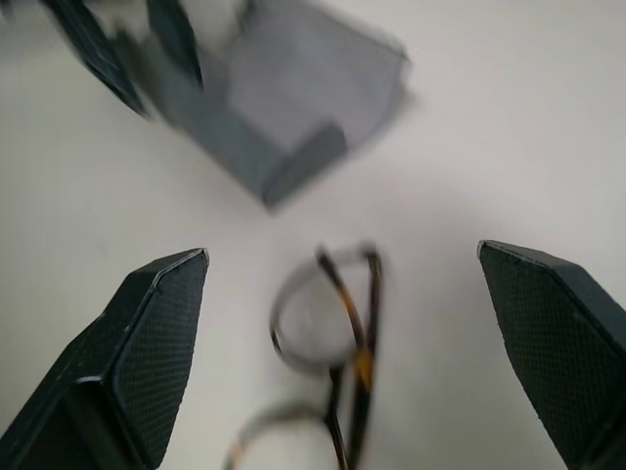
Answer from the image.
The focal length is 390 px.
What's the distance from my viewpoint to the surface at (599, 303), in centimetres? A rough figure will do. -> 7
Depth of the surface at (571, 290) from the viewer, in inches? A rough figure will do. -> 3
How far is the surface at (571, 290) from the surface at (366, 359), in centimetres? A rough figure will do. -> 10
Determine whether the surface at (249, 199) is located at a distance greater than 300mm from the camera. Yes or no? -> no
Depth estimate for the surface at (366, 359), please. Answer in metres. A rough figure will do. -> 0.16
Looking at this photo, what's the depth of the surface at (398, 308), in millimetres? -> 164
